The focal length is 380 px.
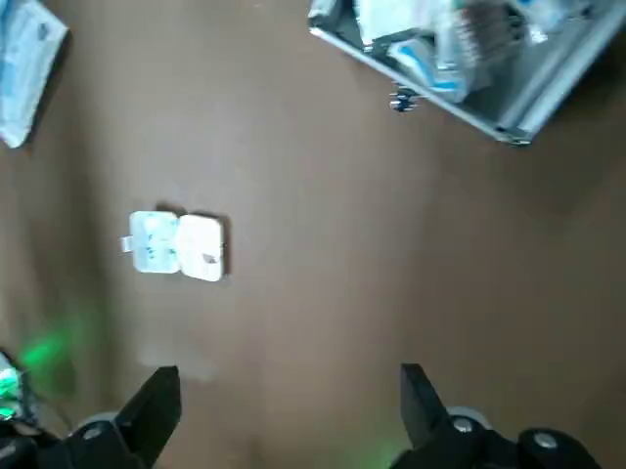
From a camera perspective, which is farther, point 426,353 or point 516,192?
point 426,353

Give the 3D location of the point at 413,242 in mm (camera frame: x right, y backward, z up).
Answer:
(143, -546, -10)

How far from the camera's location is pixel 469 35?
0.39 metres

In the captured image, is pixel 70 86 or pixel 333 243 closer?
pixel 333 243

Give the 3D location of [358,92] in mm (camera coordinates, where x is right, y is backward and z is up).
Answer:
(59, -503, 192)

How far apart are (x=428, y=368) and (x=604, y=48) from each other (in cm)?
48.0

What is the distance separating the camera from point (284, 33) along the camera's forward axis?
0.51m

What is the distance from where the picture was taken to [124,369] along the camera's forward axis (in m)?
0.81

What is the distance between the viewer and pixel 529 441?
89 mm

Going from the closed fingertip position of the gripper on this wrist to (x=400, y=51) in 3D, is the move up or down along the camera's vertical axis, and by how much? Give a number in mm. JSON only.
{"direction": "up", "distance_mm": 242}

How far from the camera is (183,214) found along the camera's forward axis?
0.64m

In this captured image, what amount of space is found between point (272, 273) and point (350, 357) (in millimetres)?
194

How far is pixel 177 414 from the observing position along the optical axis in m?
0.14

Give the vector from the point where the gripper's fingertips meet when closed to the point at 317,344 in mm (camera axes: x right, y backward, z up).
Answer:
(14, -494, -131)

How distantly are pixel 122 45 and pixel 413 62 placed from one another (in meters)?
0.46

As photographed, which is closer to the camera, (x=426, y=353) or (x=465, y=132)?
(x=465, y=132)

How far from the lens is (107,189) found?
2.206 ft

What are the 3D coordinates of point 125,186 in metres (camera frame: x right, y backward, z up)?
(-0.330, -0.659, 0.088)

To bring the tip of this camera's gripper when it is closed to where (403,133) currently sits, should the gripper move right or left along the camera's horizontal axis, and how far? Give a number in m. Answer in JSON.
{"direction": "right", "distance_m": 0.127}

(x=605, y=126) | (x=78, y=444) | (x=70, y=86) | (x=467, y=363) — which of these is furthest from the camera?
(x=70, y=86)

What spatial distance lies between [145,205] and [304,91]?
0.35 m

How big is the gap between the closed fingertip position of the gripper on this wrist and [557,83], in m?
0.35

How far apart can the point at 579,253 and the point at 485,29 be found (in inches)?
12.01

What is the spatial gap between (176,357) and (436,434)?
753mm

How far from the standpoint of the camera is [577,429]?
0.56 m

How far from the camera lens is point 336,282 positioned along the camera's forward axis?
60.1 cm

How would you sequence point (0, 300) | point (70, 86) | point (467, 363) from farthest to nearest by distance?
1. point (0, 300)
2. point (70, 86)
3. point (467, 363)
